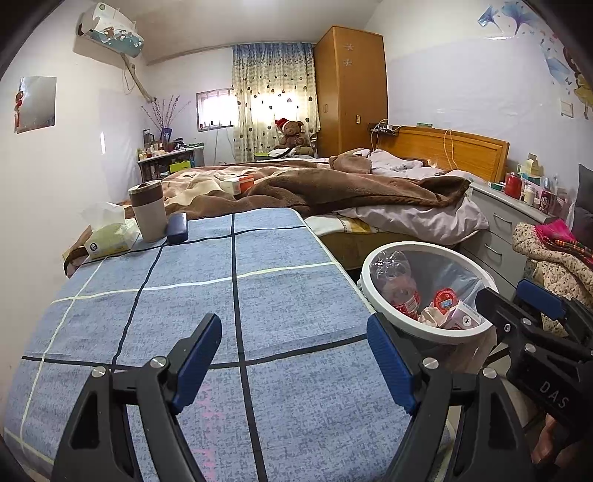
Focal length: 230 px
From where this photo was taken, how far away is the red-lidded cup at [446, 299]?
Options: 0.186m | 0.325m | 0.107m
0.325m
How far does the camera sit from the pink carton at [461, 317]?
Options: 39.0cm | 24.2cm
24.2cm
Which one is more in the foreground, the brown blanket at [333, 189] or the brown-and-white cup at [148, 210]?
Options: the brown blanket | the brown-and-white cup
the brown-and-white cup
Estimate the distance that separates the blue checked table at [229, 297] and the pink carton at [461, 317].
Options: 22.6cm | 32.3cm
32.3cm
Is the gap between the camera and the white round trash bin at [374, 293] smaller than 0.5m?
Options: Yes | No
Yes
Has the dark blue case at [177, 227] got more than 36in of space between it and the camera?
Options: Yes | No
No
